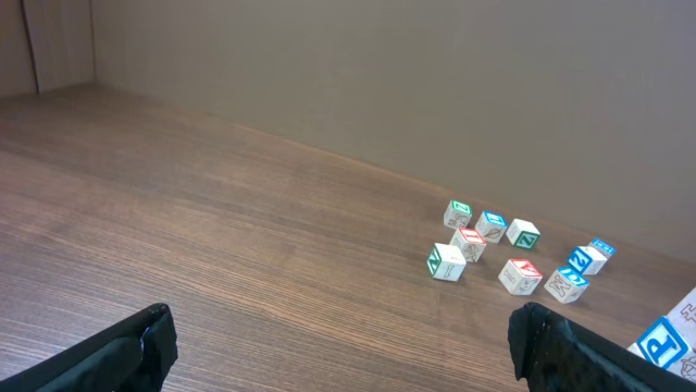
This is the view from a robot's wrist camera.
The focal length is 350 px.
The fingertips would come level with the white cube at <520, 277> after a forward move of 10.0 in.
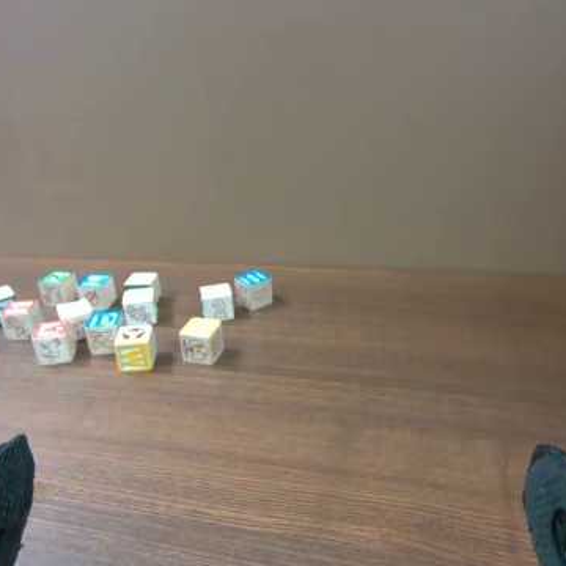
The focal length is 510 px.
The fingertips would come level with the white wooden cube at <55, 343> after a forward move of 12.8 in.
